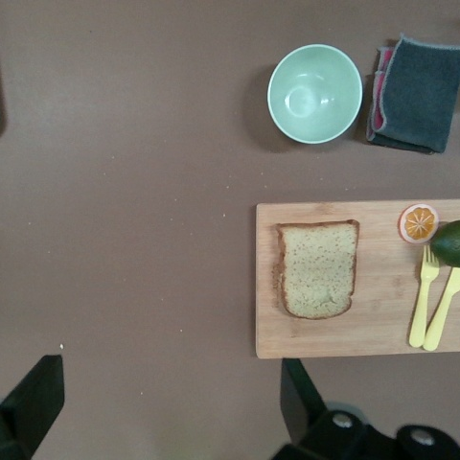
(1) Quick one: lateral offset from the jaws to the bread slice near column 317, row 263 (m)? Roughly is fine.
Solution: Right 0.18 meters
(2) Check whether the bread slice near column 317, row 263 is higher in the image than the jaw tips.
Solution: Yes
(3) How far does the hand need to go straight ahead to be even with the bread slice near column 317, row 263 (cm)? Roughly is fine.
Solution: About 36 centimeters
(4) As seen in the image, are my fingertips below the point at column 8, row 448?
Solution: No
